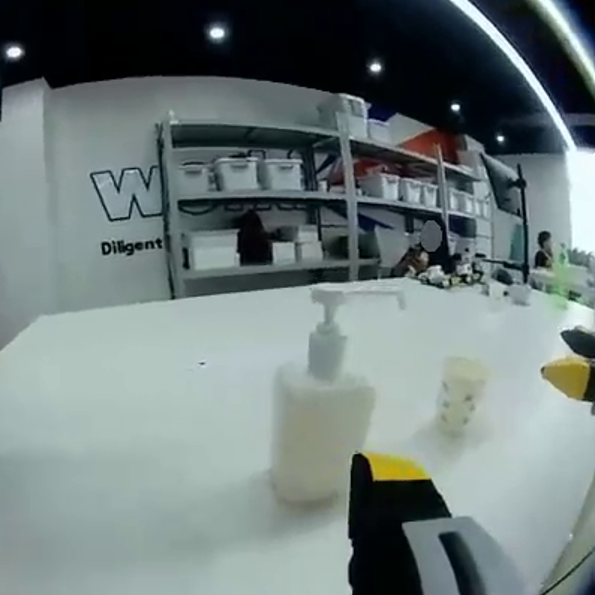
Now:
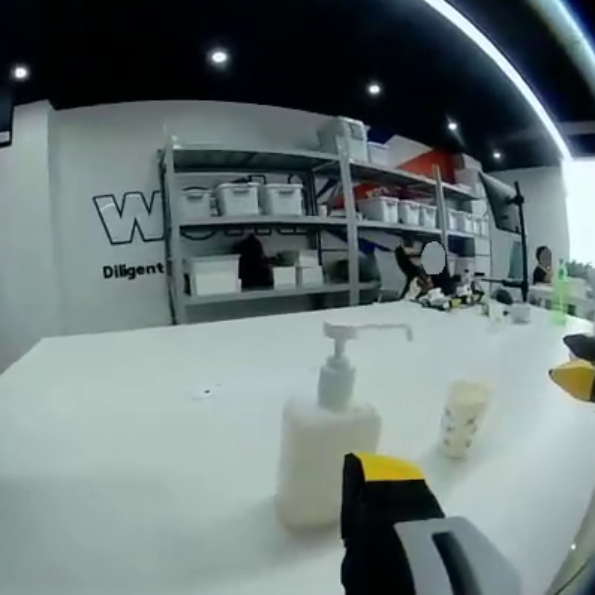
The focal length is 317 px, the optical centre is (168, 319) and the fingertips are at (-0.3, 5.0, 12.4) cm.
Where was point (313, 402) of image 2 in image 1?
[304, 371]
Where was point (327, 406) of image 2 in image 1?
[318, 376]
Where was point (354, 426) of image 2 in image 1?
[347, 397]
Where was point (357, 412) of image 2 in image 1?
[349, 382]
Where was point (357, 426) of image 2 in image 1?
[350, 397]
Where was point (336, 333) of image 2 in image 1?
[326, 299]
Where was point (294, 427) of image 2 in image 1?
[285, 397]
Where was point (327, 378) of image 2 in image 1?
[317, 346]
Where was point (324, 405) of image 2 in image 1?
[315, 374]
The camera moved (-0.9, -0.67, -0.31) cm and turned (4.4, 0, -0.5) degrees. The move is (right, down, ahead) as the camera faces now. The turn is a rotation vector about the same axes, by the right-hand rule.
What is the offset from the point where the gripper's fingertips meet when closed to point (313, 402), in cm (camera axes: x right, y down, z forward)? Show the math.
Match in image 1: (304, 371)
Lens distortion: too large to triangulate
Estimated depth ≈ 23.4 cm
Right of the camera ≈ 11.9 cm
Down from the camera ≈ 6.8 cm
From the fingertips = (right, down, depth) − fingertips = (11.9, 6.8, 23.4) − (-0.3, 5.0, 12.4) = (12.2, 1.8, 11.0) cm
Between the fingers? no
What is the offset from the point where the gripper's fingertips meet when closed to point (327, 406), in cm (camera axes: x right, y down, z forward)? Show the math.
Match in image 1: (318, 376)
Lens distortion: too large to triangulate
Estimated depth ≈ 22.2 cm
Right of the camera ≈ 12.6 cm
Down from the camera ≈ 6.9 cm
From the fingertips = (right, down, depth) − fingertips = (12.6, 6.9, 22.2) − (-0.3, 5.0, 12.4) = (12.9, 1.9, 9.8) cm
Between the fingers? no
